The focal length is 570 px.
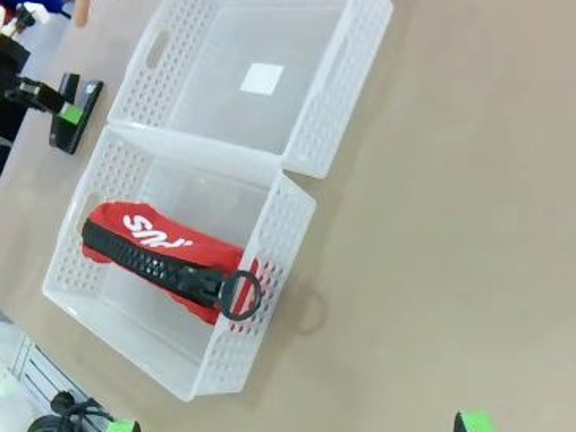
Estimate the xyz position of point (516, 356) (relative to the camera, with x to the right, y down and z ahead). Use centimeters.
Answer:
(16.4, 9.9, 38.2)

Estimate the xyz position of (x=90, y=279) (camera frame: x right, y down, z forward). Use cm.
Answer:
(-24.0, 7.4, 67.1)

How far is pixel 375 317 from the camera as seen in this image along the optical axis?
458 mm

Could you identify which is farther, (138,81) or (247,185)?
(138,81)

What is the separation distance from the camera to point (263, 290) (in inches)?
19.55

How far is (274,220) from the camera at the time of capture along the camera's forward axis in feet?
1.570

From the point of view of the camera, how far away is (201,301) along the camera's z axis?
46.4 cm

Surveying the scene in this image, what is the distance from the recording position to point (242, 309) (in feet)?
1.507

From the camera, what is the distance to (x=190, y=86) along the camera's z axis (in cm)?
69.6

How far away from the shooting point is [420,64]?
50.7cm

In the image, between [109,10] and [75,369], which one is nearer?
[75,369]

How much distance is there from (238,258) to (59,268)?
24.5 cm

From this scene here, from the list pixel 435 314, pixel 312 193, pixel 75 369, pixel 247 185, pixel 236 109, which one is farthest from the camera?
pixel 75 369

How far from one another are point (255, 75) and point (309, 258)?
9.18 inches

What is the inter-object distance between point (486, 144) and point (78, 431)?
0.750 meters

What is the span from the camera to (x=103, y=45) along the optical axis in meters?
0.876

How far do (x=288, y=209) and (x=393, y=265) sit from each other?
101 mm
